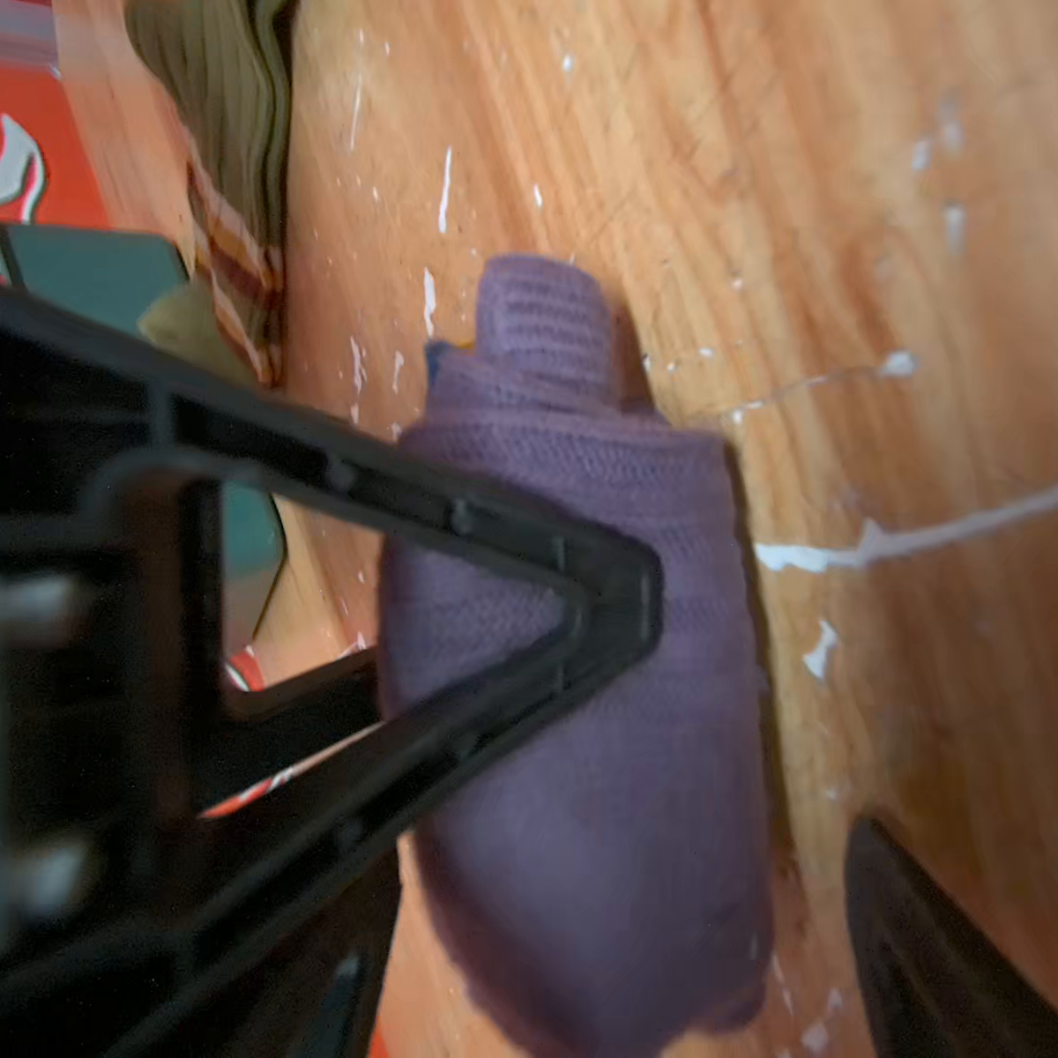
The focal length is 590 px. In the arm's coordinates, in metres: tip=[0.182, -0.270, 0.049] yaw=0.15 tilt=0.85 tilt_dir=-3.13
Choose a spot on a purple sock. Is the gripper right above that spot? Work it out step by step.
Purple sock: at (580, 734)
Going straight down, the gripper lands at: (608, 853)
Error right in the picture ≈ -0.003 m
Error up in the picture ≈ 0.023 m
Picture right, in the arm's axes = (cos(yaw), sin(yaw)) = (cos(0.15), sin(0.15)) = (0.989, 0.149)
Picture up, in the arm's axes = (-sin(yaw), cos(yaw)) = (-0.149, 0.989)
Move = error right * picture right + error up * picture up = -0.003 * (0.989, 0.149) + 0.023 * (-0.149, 0.989) = (-0.006, 0.022) m
New position = tip + move = (0.182, -0.270) + (-0.006, 0.022) = (0.176, -0.248) m
Distance to move = sqrt((-0.006)^2 + 0.022^2) = 0.023 m
Lined up (within 0.02 m)? 0.023 >= 0.02, so no
